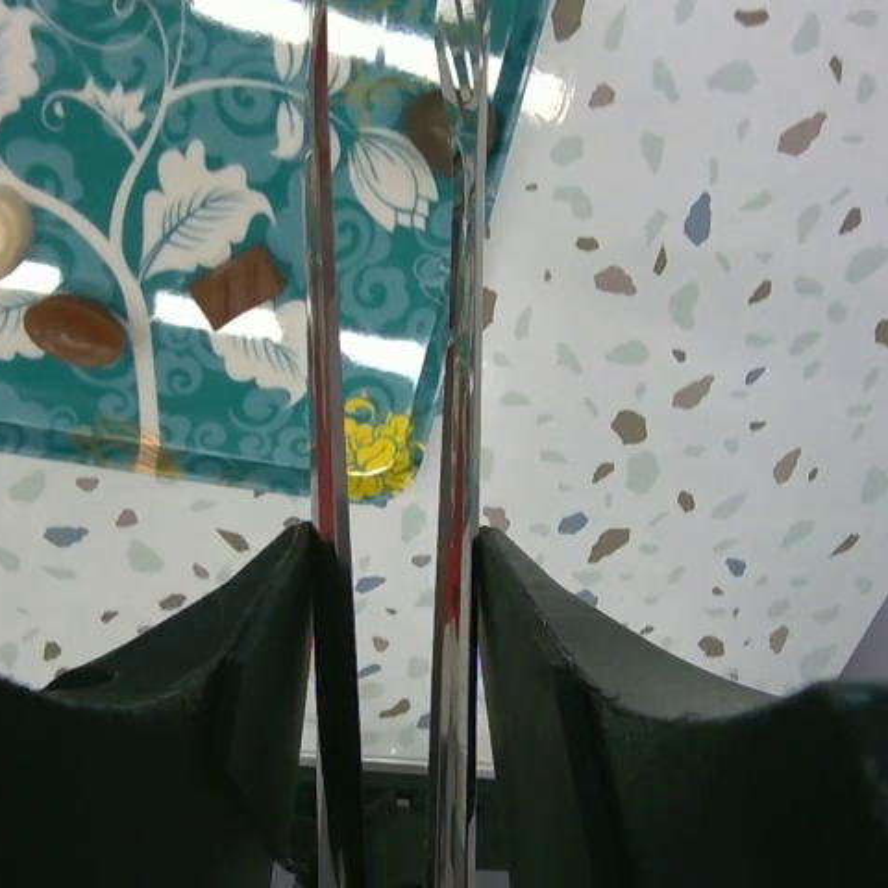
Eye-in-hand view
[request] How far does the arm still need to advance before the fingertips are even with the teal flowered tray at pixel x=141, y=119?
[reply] About 0.186 metres.
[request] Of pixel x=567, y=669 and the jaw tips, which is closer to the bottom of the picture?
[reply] Pixel x=567, y=669.
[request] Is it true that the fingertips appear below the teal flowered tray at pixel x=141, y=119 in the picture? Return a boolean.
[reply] True.
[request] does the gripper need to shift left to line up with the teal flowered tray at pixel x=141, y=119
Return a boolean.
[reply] True
